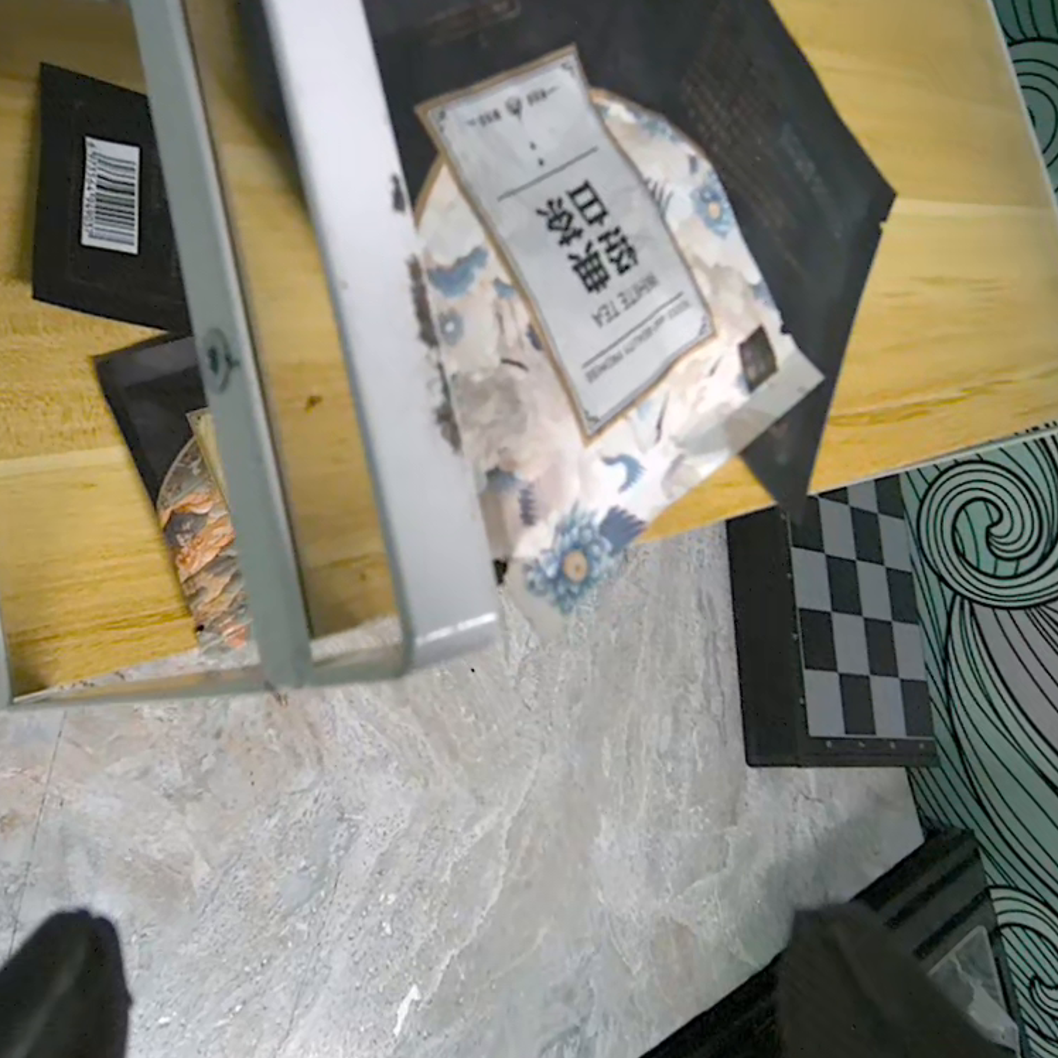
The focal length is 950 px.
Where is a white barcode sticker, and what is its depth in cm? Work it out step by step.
Pixel: (111, 225)
Edge pixels: (108, 248), (113, 141)
Size in pixels = √((113 − 108)² + (248 − 141)²) = 107 px
Real size ≈ 3.3 cm
Distance from the camera = focal length × real size / size in pixels = 950 × 3.3 / 107 = 29.3 cm
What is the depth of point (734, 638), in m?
0.674
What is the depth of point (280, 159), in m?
0.127
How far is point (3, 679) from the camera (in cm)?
24.9
